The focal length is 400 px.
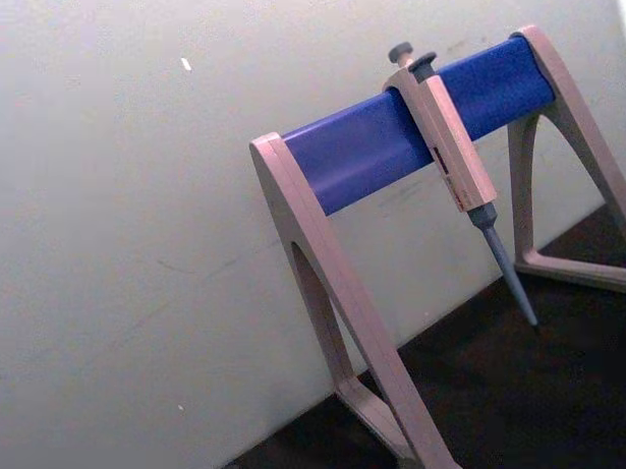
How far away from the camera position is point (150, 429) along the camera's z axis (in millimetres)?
413

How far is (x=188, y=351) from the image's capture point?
0.41 m

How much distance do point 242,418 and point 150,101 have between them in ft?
1.13

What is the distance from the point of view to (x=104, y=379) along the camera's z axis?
393 millimetres

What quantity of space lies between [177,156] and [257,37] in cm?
14.4

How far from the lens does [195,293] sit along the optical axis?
1.347 feet

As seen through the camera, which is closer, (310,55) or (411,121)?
(411,121)

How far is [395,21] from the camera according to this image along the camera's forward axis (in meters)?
0.45

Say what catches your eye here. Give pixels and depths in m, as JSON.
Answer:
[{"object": "pipette stand", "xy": [373, 151], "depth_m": 0.296}]

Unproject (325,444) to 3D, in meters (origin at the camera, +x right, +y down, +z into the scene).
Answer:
(0.012, 0.207, 0.397)

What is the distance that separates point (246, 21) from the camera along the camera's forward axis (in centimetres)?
39.4

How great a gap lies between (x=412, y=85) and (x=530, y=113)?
15.4 cm

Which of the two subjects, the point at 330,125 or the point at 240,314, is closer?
the point at 330,125

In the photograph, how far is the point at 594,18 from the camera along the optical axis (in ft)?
1.79

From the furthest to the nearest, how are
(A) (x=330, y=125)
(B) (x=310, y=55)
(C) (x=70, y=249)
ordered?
(B) (x=310, y=55) → (C) (x=70, y=249) → (A) (x=330, y=125)

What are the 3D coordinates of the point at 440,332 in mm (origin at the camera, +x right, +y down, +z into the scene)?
(148, 113, 466)

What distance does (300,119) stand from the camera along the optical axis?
425mm

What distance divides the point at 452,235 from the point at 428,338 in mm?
129
